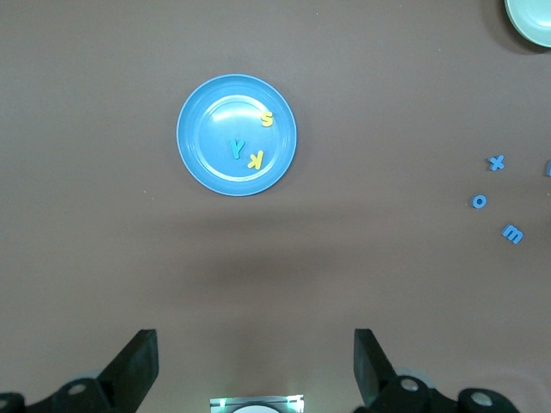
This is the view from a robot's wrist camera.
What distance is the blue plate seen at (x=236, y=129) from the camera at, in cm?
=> approximately 56.5 cm
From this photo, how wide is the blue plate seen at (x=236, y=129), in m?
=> approximately 0.198 m
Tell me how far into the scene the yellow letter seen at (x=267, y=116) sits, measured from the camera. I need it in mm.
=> approximately 559 mm
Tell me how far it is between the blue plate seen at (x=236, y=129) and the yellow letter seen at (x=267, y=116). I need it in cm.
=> approximately 5.7 cm
